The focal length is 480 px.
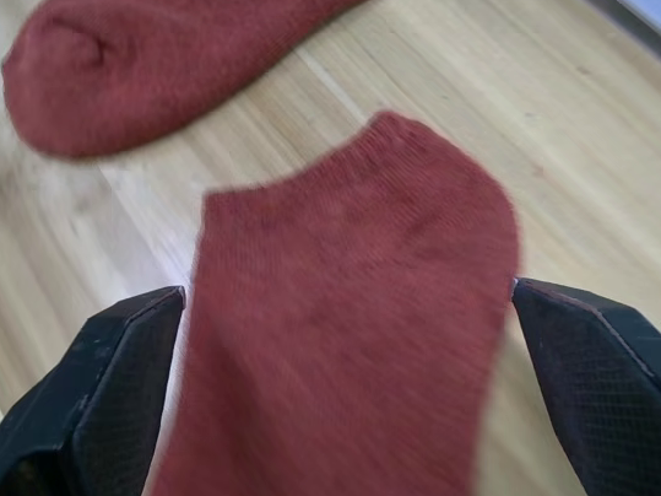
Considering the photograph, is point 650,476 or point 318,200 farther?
point 318,200

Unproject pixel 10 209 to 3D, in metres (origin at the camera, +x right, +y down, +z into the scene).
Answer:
(-0.110, -0.013, 0.158)

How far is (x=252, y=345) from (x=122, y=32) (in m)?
0.128

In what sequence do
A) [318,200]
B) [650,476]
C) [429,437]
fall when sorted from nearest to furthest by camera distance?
[650,476] → [429,437] → [318,200]

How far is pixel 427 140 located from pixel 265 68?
67 millimetres

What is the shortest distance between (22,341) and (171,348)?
0.259ft

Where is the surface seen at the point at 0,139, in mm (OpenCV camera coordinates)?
(-121, -40, 168)

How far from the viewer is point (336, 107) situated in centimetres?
16.9

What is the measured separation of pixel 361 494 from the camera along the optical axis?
0.350 ft

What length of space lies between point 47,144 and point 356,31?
0.122 metres

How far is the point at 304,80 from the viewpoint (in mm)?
174

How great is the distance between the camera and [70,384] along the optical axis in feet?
0.204

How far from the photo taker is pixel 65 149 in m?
0.164

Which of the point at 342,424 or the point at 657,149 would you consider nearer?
the point at 342,424

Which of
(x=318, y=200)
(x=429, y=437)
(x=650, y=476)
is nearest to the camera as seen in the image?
(x=650, y=476)

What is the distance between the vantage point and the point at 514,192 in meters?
0.154

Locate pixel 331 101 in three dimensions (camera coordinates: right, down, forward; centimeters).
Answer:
(0.0, -5.2, 17.0)

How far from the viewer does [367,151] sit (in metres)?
0.160

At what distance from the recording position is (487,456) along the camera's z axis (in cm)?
11.3

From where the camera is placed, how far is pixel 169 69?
0.170 m

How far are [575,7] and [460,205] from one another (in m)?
0.105

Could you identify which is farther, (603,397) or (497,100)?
(497,100)

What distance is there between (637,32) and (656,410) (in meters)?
0.173
